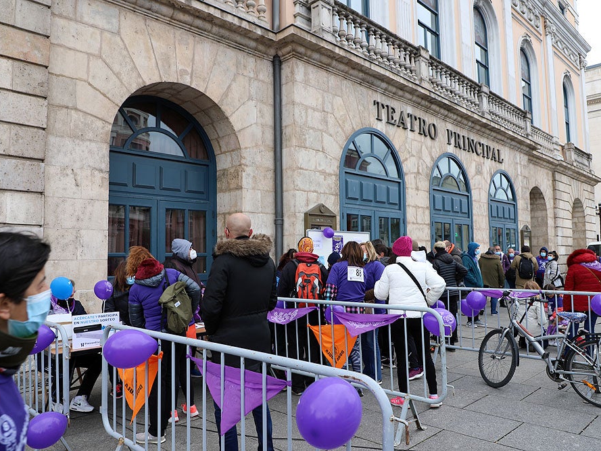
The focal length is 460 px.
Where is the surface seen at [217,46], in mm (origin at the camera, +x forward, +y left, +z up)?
(8735, 1581, 3391)

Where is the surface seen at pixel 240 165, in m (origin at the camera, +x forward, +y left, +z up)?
(8.95, 1.17, 1.17)

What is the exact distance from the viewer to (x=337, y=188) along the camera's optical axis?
10.4 meters

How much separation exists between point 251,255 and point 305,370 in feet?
4.34

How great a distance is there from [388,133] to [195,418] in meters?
9.26

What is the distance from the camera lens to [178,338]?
3.05 meters

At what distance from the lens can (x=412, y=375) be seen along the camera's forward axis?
5654 millimetres

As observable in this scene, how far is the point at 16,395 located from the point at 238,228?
2.36m

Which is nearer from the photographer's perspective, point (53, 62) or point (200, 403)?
point (200, 403)

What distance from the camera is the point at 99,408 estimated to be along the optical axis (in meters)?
4.94

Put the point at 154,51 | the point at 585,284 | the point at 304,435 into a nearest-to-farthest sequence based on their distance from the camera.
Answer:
the point at 304,435 → the point at 585,284 → the point at 154,51

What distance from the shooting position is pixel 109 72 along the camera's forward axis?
7.27 m

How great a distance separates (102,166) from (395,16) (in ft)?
31.5

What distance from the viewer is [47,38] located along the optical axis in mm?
6415

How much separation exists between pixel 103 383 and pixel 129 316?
82cm

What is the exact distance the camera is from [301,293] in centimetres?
583

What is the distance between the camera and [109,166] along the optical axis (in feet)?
25.2

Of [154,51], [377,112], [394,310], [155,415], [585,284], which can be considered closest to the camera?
[155,415]

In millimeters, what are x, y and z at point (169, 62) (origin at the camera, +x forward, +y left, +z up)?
(8010, 2288, 2842)

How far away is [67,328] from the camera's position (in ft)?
14.2

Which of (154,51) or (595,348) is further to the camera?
(154,51)

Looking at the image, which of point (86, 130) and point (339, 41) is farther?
point (339, 41)

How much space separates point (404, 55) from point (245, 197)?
6747 millimetres
